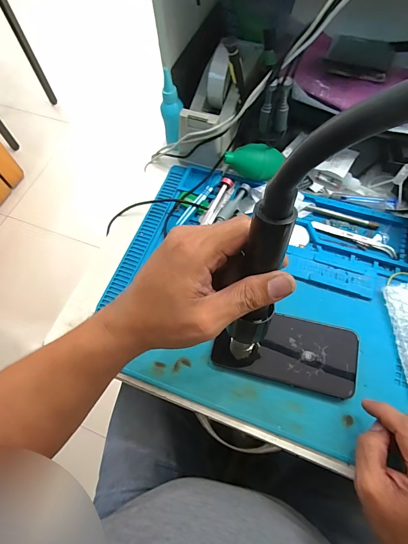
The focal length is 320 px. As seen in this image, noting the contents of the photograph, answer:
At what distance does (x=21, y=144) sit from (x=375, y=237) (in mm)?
1715

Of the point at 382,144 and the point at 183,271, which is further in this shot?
the point at 382,144

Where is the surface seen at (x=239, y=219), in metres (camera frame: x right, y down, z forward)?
(0.026, -0.038, 0.232)

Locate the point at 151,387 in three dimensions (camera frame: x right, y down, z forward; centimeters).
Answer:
(-6.2, 13.6, 37.2)

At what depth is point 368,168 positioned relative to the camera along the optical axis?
0.490m

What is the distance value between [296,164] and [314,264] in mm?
272

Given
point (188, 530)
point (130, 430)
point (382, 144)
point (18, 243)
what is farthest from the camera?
point (18, 243)

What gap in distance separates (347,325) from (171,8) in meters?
0.459

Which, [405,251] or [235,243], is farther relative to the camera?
[405,251]

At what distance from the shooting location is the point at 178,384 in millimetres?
368

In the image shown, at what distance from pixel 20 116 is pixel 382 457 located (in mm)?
2032

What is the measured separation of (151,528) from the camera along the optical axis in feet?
0.929

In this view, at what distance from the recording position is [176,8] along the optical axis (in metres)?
0.419

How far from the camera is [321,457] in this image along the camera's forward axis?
334 millimetres

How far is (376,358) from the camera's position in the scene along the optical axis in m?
0.370

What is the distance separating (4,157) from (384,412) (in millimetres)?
1649

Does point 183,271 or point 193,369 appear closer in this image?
point 183,271

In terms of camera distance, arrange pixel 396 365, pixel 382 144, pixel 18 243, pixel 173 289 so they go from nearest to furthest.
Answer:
pixel 173 289 → pixel 396 365 → pixel 382 144 → pixel 18 243

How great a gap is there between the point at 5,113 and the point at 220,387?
1.886m

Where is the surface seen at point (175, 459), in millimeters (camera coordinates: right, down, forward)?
(-46, 295, 502)

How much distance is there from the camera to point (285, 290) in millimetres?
222

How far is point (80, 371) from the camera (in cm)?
26.3

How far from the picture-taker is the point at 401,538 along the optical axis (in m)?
0.267
